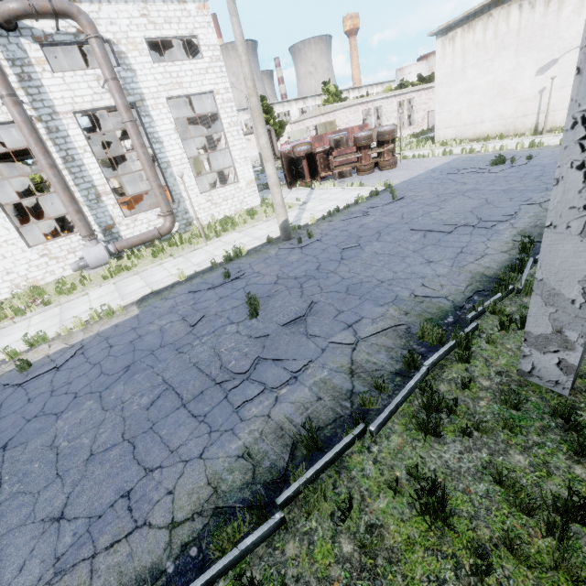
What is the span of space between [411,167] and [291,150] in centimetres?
852

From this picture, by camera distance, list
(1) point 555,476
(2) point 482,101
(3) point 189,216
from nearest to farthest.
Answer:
(1) point 555,476
(3) point 189,216
(2) point 482,101

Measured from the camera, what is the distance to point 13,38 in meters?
12.1

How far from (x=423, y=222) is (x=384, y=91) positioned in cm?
5962

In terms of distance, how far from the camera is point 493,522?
3.01 m

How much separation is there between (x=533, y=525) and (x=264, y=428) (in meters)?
3.31

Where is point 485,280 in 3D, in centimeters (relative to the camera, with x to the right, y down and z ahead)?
(436, -28, 663)

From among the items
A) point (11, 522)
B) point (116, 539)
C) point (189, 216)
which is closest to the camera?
point (116, 539)

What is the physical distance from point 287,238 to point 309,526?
10173mm

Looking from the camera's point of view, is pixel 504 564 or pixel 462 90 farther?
pixel 462 90

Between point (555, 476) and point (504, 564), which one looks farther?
point (555, 476)

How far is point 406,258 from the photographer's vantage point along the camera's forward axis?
853 cm

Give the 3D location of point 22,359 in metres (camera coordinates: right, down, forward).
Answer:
(-7.08, 1.74, 7.67)

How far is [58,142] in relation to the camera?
13.8 metres

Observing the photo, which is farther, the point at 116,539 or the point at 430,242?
the point at 430,242

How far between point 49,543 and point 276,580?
3105mm

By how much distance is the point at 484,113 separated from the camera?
22.5 meters

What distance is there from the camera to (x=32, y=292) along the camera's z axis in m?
13.5

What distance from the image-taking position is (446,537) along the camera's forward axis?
2.99 metres

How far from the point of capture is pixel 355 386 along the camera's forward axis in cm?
490

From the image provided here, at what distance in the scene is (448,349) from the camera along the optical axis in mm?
5004

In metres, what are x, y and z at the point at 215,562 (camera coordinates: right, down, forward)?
(-0.85, 2.97, 3.23)

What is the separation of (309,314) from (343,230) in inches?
234
